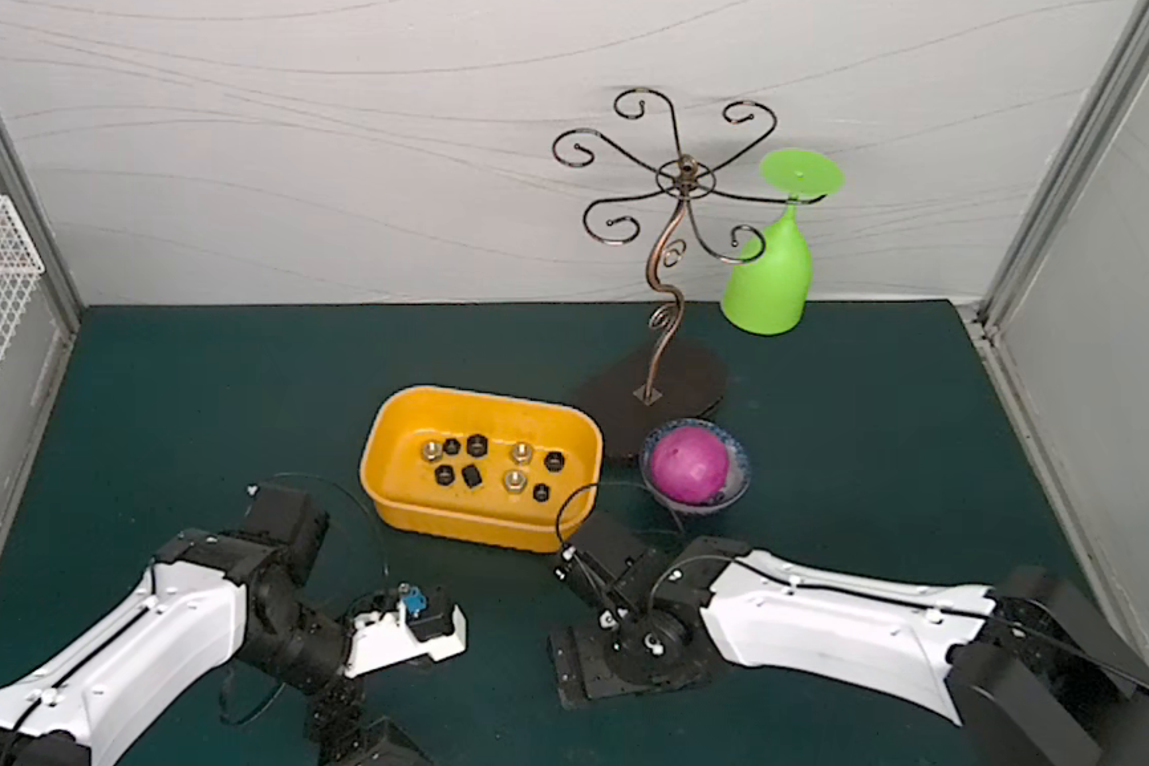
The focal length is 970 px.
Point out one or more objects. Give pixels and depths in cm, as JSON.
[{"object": "brown metal cup stand", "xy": [687, 183], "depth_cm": 90.4}, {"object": "green plastic goblet", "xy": [763, 294], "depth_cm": 95.7}]
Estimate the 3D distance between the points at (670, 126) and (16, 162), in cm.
71.5
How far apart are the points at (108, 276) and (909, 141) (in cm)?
96.6
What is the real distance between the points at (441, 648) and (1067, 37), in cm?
86.4
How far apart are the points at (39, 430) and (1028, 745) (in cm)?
104.6
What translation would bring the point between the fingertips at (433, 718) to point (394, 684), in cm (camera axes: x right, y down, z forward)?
-2.3, -5.2, -8.1
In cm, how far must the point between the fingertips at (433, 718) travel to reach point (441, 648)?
11.0
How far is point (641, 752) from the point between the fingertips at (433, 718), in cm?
21.0
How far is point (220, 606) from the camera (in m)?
0.598
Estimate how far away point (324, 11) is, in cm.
95.0
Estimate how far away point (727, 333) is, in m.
1.003
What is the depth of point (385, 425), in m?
1.056
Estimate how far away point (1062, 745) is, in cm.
47.3
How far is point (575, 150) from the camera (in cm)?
92.1
